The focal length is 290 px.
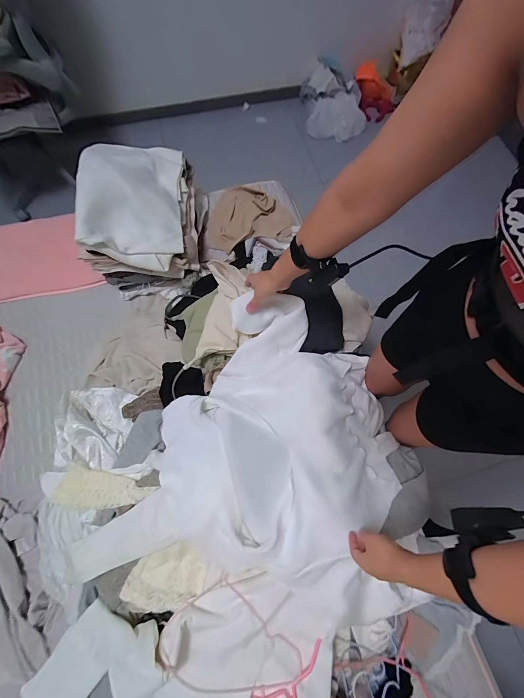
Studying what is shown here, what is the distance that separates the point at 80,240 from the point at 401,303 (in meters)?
0.720

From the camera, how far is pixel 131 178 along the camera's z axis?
72.5cm

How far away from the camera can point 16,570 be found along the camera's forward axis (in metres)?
0.639

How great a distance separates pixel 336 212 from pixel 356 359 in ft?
1.541

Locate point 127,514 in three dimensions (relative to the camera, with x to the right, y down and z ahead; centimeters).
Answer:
(-28.3, 34.8, 61.3)

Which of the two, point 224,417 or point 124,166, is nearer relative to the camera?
point 224,417

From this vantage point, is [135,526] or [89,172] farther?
[89,172]

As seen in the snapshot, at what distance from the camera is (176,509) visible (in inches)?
22.06

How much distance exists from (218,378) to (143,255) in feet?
1.166

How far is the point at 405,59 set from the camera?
154.0cm

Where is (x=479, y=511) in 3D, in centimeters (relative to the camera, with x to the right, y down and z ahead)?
(26.6, 19.9, 35.7)

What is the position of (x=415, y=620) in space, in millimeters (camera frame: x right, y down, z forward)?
(348, 616, 661)

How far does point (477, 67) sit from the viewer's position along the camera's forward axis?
7.72 inches

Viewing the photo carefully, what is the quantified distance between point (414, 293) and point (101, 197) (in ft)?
2.362

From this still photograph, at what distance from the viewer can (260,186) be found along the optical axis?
100.1 cm

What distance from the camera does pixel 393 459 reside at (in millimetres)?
689

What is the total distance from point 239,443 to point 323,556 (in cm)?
25.6

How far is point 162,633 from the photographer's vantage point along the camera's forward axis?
0.561 metres

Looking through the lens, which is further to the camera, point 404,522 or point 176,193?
point 176,193

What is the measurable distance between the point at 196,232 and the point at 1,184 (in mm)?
1296

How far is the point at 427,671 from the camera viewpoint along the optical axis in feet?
2.089

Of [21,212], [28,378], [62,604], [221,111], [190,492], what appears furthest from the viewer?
[221,111]

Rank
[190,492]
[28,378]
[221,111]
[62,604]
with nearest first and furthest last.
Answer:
[190,492]
[62,604]
[28,378]
[221,111]
